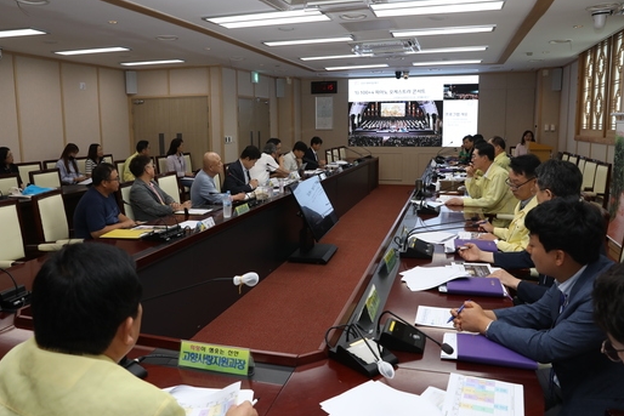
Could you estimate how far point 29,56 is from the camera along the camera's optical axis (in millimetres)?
7222

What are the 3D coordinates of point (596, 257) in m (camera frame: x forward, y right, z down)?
(1.57, 0.89, 0.16)

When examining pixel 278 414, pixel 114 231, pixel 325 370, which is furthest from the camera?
pixel 114 231

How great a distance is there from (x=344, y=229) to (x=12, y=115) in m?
5.12

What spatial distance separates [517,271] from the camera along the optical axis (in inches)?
100

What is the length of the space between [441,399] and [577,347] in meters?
0.45

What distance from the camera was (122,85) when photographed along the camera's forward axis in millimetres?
9304

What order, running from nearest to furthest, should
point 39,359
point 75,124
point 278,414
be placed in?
point 39,359 < point 278,414 < point 75,124

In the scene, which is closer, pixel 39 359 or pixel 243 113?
pixel 39 359

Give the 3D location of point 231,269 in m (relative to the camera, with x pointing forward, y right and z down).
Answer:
(3.64, -0.60, 0.46)

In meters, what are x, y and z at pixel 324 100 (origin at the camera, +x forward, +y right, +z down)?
(11.97, 0.31, -2.65)

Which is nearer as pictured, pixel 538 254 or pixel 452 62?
pixel 538 254

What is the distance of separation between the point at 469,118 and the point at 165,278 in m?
9.86

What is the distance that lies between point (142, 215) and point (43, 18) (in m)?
2.43

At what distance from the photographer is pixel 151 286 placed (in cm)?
261

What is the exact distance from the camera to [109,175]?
3357 mm

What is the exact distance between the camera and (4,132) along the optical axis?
6.90 metres

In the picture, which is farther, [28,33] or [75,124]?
[75,124]

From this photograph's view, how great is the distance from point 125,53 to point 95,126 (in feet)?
6.47

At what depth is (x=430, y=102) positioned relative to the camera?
37.4 ft

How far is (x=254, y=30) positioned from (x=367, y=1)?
2042 mm

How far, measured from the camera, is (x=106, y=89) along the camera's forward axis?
29.0 feet

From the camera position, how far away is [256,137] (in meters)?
10.4
